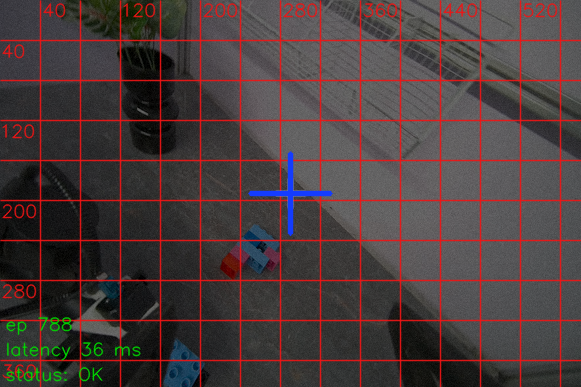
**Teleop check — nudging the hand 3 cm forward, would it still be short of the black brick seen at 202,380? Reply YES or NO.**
YES

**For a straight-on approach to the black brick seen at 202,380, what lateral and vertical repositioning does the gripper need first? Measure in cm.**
8.3 cm to the left, then 17.9 cm down

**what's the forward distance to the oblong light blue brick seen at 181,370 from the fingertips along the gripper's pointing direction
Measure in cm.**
approximately 6.2 cm

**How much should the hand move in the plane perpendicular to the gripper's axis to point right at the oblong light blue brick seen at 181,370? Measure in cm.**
10.2 cm to the left, then 16.2 cm down

